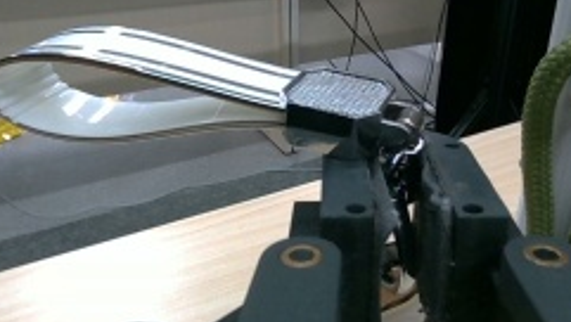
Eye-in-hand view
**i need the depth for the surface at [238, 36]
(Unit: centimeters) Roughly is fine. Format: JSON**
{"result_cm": 153}

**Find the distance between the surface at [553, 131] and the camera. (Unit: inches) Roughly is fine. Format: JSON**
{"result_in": 4}

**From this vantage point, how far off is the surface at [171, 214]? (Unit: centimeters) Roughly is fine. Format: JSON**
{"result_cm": 156}

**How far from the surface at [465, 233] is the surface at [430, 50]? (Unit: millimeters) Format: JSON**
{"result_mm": 1979}

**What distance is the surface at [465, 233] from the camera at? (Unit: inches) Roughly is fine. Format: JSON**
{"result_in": 3}

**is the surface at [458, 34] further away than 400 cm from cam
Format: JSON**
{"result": false}

